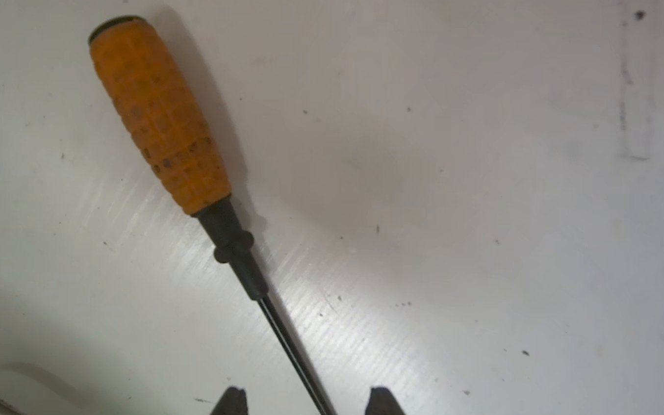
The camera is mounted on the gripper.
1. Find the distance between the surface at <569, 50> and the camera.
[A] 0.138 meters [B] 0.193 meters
A
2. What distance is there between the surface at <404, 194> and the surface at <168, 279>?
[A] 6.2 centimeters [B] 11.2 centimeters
B
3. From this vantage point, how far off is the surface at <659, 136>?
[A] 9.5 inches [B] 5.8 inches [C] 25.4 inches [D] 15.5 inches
B
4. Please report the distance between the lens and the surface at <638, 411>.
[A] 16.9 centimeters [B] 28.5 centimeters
A
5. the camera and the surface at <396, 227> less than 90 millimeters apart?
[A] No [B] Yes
A
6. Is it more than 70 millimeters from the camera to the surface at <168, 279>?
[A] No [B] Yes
B
